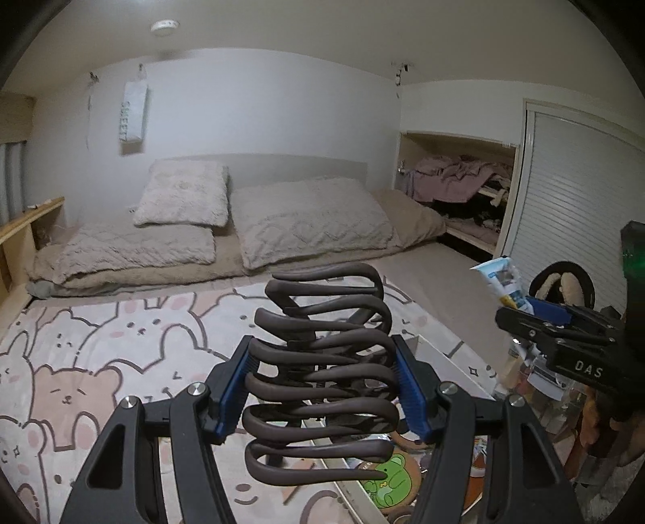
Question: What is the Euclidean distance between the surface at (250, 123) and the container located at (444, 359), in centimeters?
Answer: 120.4 cm or so.

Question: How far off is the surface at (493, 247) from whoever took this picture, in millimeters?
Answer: I'd say 1006 mm.

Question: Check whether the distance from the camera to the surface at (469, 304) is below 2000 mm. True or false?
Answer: true

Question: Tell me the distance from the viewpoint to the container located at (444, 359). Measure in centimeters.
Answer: 39.9 cm or so.

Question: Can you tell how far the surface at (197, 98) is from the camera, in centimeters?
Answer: Estimated at 81.3 cm.

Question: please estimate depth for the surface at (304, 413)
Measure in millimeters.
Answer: 88 mm, roughly.

